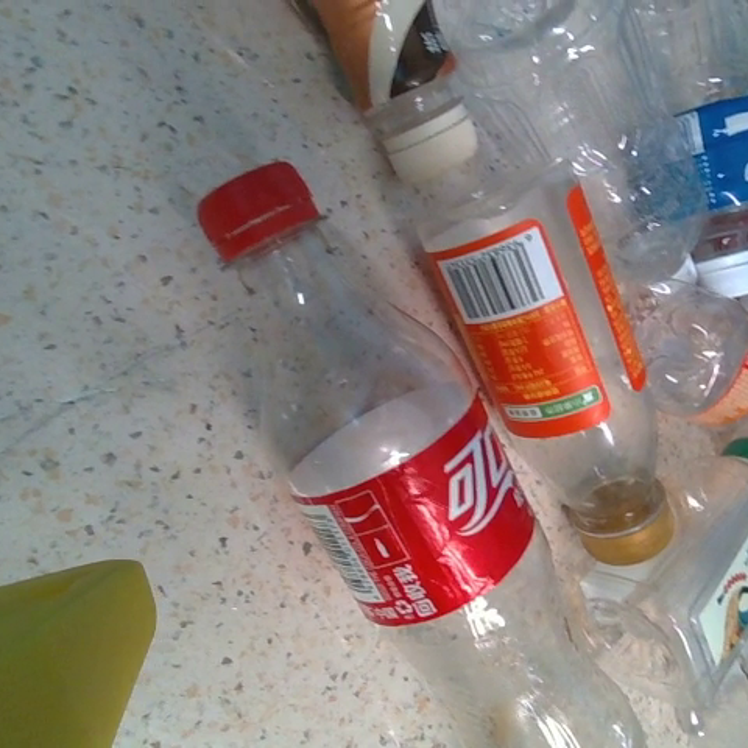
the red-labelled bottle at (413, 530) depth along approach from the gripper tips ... 5.4 cm.
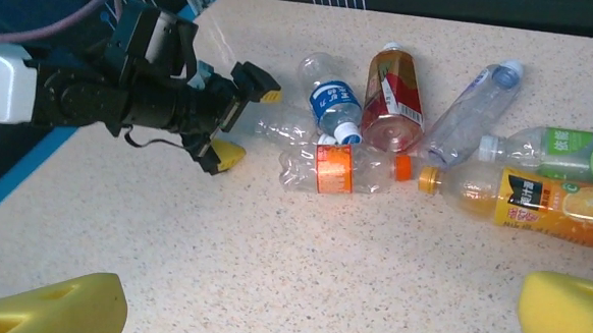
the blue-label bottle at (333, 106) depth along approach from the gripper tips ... 41.1 cm.
